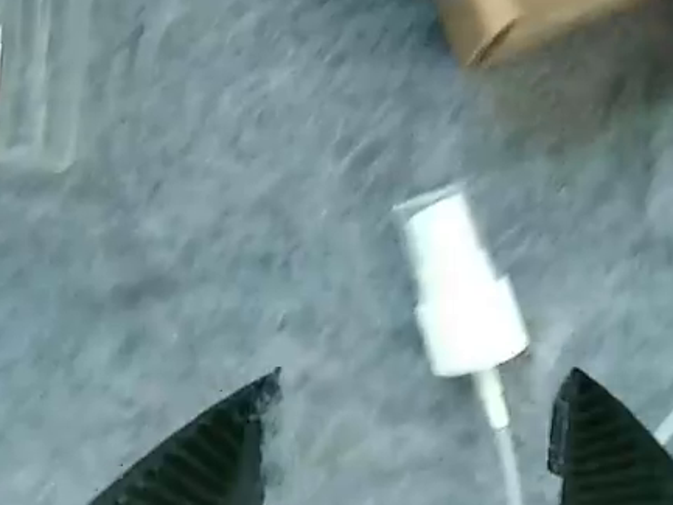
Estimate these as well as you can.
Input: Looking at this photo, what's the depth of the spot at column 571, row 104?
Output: Along the camera's viewing axis, the spot at column 571, row 104 is 0.172 m out.
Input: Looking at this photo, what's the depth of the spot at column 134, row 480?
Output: Along the camera's viewing axis, the spot at column 134, row 480 is 0.100 m out.
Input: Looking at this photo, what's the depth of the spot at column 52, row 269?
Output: Along the camera's viewing axis, the spot at column 52, row 269 is 0.183 m out.
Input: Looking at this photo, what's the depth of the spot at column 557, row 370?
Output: Along the camera's viewing axis, the spot at column 557, row 370 is 0.178 m out.
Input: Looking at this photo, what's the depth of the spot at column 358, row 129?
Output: Along the camera's viewing axis, the spot at column 358, row 129 is 0.175 m out.
